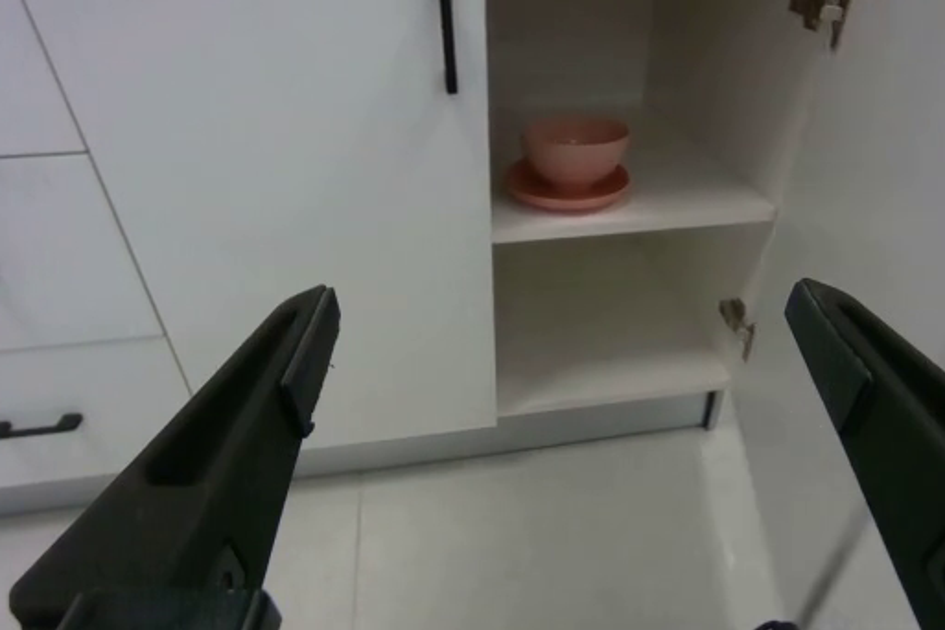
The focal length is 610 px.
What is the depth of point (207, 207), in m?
0.65
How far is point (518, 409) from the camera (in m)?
0.92
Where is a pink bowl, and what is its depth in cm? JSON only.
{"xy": [588, 155], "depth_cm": 77.6}
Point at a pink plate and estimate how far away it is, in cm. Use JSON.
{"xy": [531, 190], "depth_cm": 80.2}
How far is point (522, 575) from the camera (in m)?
0.83
